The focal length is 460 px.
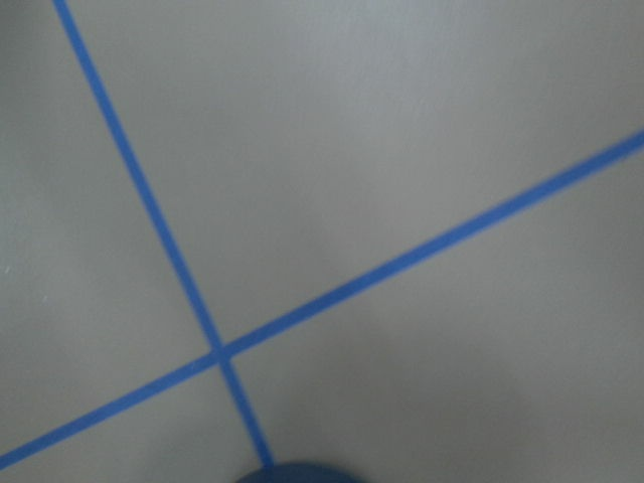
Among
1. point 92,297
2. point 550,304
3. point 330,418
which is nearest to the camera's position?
point 550,304

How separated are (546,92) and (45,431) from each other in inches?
17.00

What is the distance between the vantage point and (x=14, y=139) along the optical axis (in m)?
0.362

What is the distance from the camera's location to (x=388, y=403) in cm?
30.8

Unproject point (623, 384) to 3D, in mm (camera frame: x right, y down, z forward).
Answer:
(185, 89, 283)

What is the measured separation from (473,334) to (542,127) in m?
0.139

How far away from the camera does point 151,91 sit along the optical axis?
342 millimetres

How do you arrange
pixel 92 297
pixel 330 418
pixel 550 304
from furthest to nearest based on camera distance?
pixel 92 297 → pixel 330 418 → pixel 550 304

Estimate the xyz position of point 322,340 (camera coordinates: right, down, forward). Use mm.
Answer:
(0, 69, 317)

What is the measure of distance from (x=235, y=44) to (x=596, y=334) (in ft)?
1.009

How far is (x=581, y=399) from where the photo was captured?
0.287 meters

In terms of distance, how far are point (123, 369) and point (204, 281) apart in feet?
0.302

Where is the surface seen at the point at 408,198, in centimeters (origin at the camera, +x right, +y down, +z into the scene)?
(5.7, -2.7, 30.8)

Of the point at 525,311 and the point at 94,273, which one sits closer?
the point at 525,311

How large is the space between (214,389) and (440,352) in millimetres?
159

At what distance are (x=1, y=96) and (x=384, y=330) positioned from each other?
34.7 centimetres

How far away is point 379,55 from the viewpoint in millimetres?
313

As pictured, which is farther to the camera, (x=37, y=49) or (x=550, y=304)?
(x=37, y=49)

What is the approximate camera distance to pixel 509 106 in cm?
29.8

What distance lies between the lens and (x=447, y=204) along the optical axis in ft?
0.997

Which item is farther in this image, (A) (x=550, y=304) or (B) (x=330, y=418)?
(B) (x=330, y=418)

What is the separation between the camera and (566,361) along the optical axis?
289 mm

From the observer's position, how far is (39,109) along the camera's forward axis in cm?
35.9
